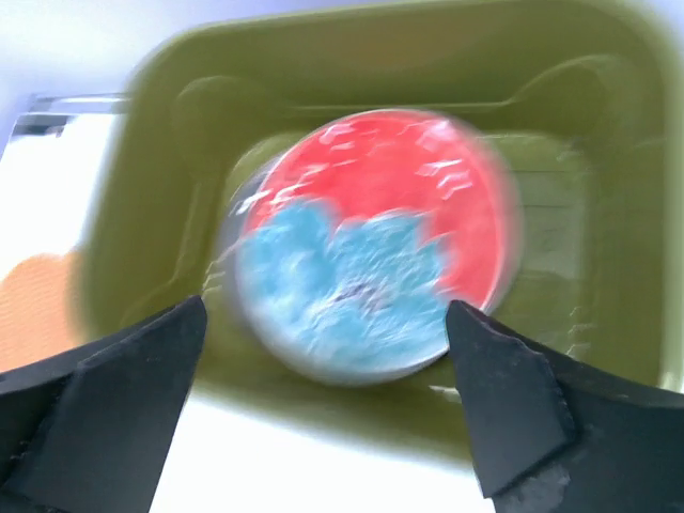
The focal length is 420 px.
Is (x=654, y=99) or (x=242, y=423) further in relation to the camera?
(x=242, y=423)

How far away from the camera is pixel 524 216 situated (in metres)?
0.358

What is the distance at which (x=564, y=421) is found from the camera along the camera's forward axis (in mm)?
74

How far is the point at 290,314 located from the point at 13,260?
491 mm

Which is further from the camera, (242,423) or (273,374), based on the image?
(242,423)

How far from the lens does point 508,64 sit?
0.996 feet

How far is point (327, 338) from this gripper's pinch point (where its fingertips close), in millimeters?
188

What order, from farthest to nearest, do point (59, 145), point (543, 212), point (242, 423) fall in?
point (59, 145)
point (242, 423)
point (543, 212)

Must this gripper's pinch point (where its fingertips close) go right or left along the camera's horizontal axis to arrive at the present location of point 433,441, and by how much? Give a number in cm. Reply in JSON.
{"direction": "right", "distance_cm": 5.7}

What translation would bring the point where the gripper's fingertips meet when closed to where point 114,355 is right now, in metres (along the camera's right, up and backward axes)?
(-0.044, -0.004, 0.057)

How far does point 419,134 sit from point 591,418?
30.2 cm

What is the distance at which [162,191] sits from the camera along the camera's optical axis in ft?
1.212

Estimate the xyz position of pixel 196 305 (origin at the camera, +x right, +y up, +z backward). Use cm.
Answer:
(-5.1, -1.5, -14.5)

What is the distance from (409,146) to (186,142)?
0.669ft

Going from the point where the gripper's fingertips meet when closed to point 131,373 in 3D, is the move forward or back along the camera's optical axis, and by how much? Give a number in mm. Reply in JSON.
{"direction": "back", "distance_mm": 50}

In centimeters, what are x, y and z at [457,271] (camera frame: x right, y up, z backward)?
(8.5, -0.7, -30.7)

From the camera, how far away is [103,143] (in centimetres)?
58.8

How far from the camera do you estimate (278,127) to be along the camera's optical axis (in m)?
0.442

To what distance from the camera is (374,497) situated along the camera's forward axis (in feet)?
1.197

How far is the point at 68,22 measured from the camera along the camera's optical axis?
18.31 inches

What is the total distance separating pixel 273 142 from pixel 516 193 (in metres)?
0.255

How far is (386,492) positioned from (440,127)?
31.2 centimetres

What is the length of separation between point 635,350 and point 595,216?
132 mm

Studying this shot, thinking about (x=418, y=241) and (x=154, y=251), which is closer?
(x=418, y=241)

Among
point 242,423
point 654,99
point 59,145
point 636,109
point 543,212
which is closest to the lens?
point 654,99

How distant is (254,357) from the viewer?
384 millimetres

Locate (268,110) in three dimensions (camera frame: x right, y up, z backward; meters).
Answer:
(-0.073, 0.152, -0.416)
